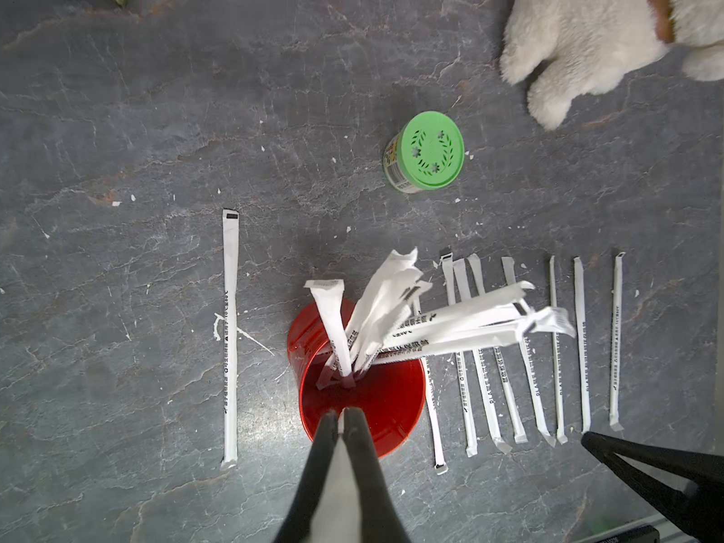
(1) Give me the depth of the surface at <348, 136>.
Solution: Roughly 12.5 inches.
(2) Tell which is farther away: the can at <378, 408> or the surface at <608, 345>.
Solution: My answer is the surface at <608, 345>.
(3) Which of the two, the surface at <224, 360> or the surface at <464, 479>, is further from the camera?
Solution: My answer is the surface at <464, 479>.
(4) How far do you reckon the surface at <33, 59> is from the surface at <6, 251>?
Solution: I get 5.9 inches.
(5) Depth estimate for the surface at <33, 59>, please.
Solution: It's roughly 8.9 inches from the lens.
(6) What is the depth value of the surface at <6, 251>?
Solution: Its depth is about 9.1 inches.
